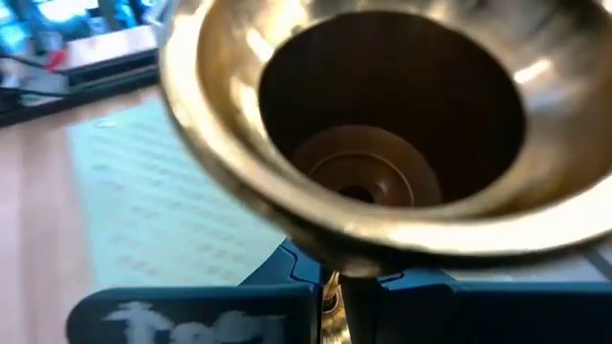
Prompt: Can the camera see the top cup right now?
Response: yes

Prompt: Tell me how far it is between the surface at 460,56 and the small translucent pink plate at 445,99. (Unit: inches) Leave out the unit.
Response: not found

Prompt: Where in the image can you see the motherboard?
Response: not found

